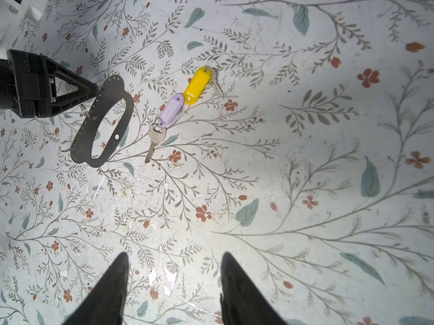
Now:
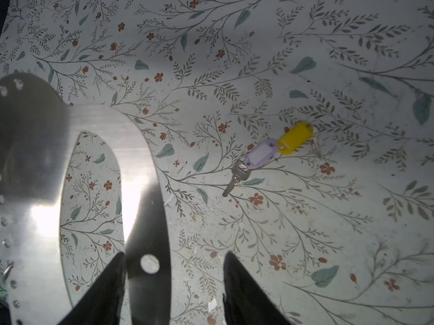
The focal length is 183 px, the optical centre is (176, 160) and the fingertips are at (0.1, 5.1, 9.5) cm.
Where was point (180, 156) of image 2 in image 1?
[105, 137]
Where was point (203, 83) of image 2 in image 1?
[115, 62]
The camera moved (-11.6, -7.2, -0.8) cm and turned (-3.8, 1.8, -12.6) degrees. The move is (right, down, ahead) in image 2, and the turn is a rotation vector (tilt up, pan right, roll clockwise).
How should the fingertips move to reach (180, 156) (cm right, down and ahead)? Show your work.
Same point in image 1: (105, 137)
Lens distortion: small
With the camera's turn undone = (105, 137) rotated by (3.8, -1.8, 12.6) degrees = (106, 108)
Parallax in x = 106 − 180 = -74 px
Pixels from centre = 106 − 176 = -70 px
Depth = (focal length × move right − pixels from centre × move ahead) ÷ parallax = (183 × (-11.6) − (-70) × (-0.8)) ÷ (-74) = (-2122.8 − 56) ÷ (-74) = -2178.8 ÷ (-74) = 29.4 cm
Right of the camera = (x − centre x) × depth ÷ focal length = (180 − 176) × 29.4 ÷ 183 = 0.6 cm
Down from the camera = (y − centre y) × depth ÷ focal length = (156 − 160) × 29.4 ÷ 183 = -0.6 cm
From the fingertips = (right, down, depth) − fingertips = (0.6, -0.6, 29.4) − (0.1, 5.1, 9.5) = (0.5, -5.7, 19.9) cm
Would the fingertips close on that exact spot? no
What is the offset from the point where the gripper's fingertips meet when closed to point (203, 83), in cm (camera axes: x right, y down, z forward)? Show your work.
Same point in image 1: (115, 62)
Lens distortion: small
With the camera's turn undone = (115, 62) rotated by (3.8, -1.8, 12.6) degrees = (131, 32)
Parallax in x = 131 − 203 = -72 px
Pixels from centre = 131 − 176 = -45 px
Depth = (focal length × move right − pixels from centre × move ahead) ÷ parallax = (183 × (-11.6) − (-45) × (-0.8)) ÷ (-72) = (-2122.8 − 36) ÷ (-72) = -2158.8 ÷ (-72) = 30.0 cm
Right of the camera ≈ 4.5 cm
Down from the camera ≈ -11.8 cm
From the fingertips = (right, down, depth) − fingertips = (4.5, -11.8, 30.0) − (0.1, 5.1, 9.5) = (4.4, -16.9, 20.5) cm
Would the fingertips close on that exact spot? no
